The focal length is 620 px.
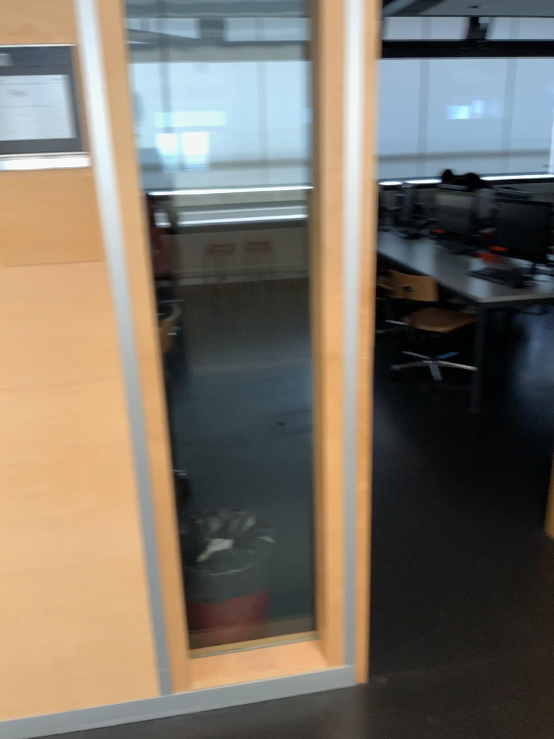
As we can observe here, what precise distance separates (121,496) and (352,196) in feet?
3.13

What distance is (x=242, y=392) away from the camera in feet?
13.6

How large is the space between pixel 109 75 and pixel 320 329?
749 millimetres

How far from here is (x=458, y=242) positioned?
449cm

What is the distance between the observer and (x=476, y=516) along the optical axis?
276 cm

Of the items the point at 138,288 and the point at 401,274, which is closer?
the point at 138,288

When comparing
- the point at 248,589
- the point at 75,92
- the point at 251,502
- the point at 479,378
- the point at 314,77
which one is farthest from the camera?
the point at 479,378

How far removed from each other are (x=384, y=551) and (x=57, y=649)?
52.7 inches

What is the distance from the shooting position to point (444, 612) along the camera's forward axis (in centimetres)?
221

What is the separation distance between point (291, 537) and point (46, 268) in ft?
5.45

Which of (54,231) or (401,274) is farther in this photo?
(401,274)

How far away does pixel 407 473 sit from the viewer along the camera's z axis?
3.14m

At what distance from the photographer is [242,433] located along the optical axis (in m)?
3.62

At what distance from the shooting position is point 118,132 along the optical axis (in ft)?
4.34

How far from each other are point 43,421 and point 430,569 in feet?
5.38

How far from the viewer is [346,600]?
2244 mm

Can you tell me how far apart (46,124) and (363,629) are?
1817 mm

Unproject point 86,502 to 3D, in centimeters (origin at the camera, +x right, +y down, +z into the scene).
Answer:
(-48, 36, 159)

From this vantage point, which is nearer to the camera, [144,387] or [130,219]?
[130,219]

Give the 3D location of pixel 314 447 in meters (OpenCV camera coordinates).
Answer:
(0.11, 0.24, 1.70)

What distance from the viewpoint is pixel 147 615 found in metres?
1.72

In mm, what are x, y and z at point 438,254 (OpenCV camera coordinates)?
(1154, -760, 4395)

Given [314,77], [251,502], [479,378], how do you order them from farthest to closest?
[479,378] > [251,502] > [314,77]
